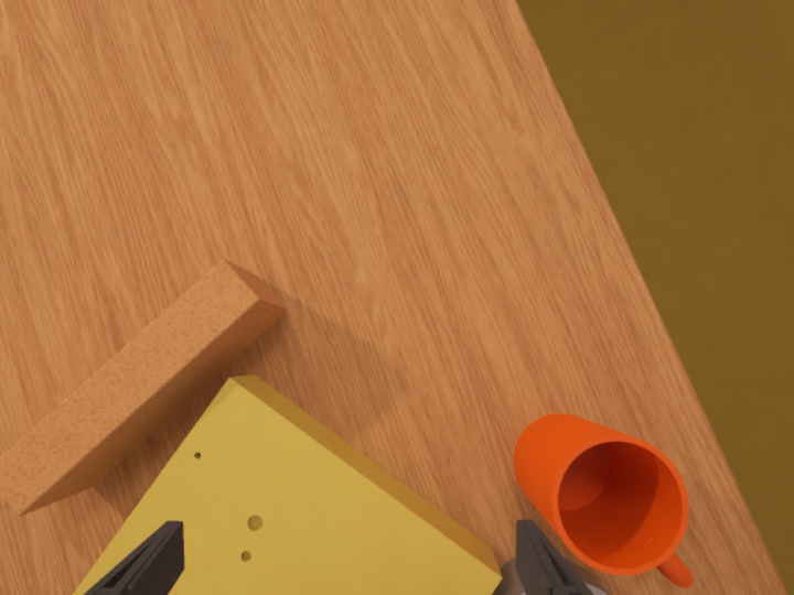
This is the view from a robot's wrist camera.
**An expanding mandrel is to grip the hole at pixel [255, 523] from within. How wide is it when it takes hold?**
0.01 meters.

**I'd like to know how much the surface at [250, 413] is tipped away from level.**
0°.

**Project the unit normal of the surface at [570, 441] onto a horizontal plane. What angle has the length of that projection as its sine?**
90°.

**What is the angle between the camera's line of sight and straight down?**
7°.

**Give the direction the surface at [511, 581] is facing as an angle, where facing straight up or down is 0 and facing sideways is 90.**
87°.

